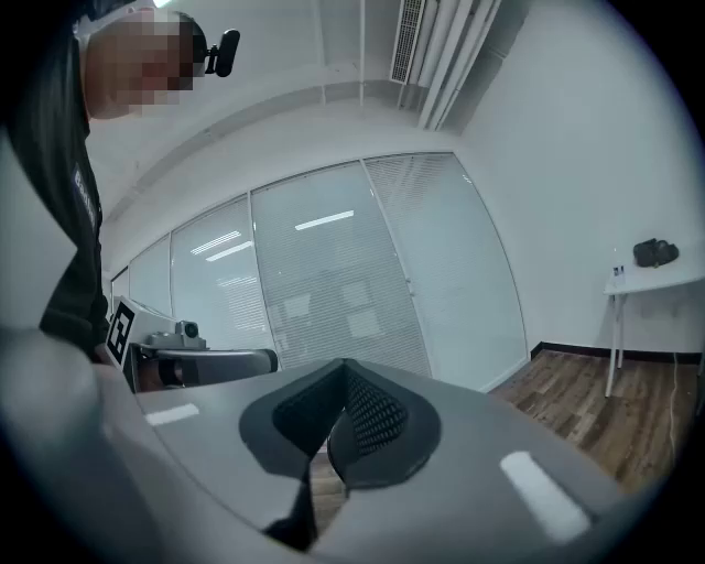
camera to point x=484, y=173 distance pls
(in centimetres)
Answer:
140.6 cm from the camera.
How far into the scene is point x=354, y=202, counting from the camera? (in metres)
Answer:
I'd say 1.357 m.
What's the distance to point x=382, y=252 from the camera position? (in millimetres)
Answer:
Around 1285 mm.
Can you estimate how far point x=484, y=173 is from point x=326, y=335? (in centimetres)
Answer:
Just about 237.5 cm.
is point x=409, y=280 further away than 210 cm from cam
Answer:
no
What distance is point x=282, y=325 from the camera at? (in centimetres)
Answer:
It's roughly 121.2 cm from the lens.
